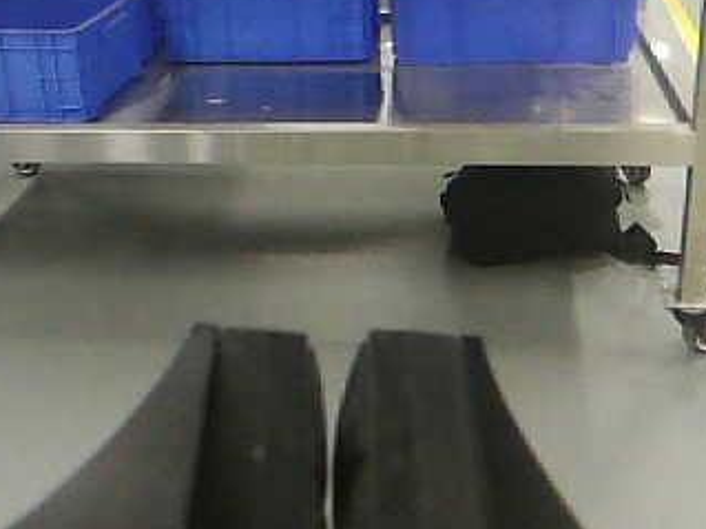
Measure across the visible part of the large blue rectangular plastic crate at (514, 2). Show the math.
Real span ≈ 42.8 cm
Edge pixels: (392, 2), (638, 2)
Span in the image = 638 − 392 = 246 px
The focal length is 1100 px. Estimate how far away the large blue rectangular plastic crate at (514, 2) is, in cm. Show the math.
Distance = focal length × real span ÷ span in the image = 1100 × 42.8 ÷ 246 = 191.4 cm
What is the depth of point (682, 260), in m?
1.70
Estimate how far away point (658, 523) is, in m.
1.41
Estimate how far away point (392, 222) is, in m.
2.23
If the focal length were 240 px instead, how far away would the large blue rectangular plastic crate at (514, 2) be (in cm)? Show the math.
Distance = focal length × real span ÷ span in the image = 240 × 42.8 ÷ 246 = 41.8 cm
